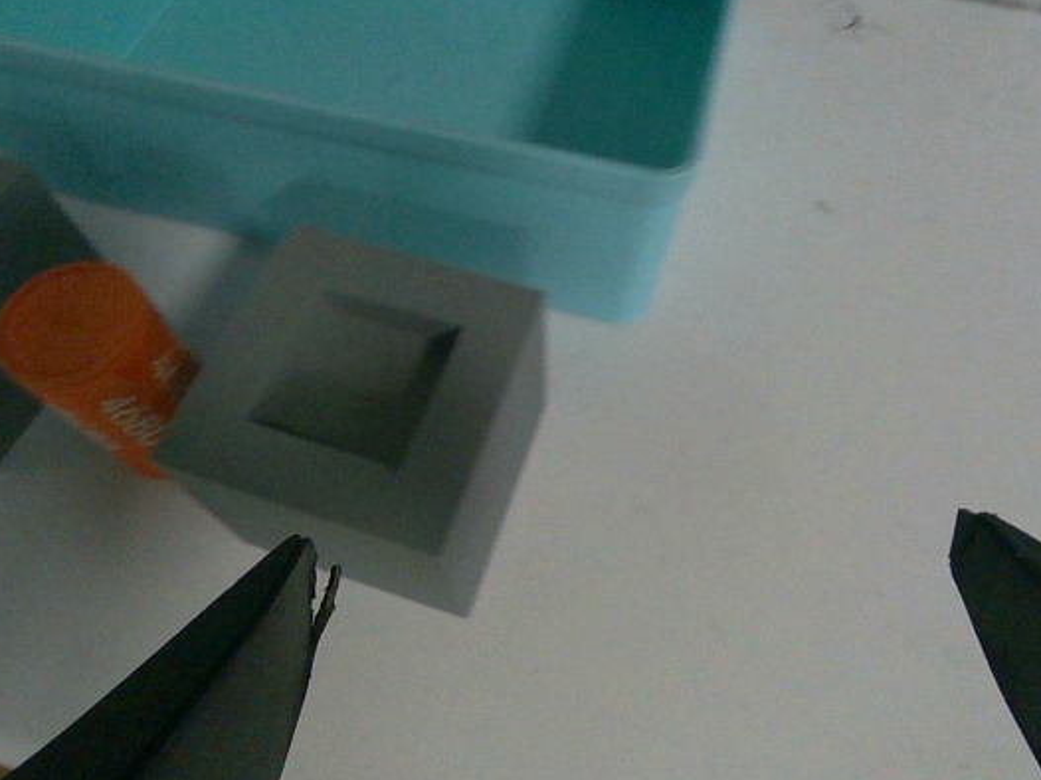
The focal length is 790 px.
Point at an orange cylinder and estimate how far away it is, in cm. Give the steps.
Pixel: (84, 337)
Edges: (65, 414), (148, 301)
Apparent size = sqrt((148 - 65)^2 + (414 - 301)^2) = 140 px
Actual size: about 4.3 cm
Depth = focal length * actual size / apparent size = 790 * 4.3 / 140 = 24.3 cm
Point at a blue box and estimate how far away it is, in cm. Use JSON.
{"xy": [452, 70], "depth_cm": 41.2}
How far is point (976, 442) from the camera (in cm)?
31.4
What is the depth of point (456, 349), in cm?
23.9
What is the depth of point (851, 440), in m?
0.314
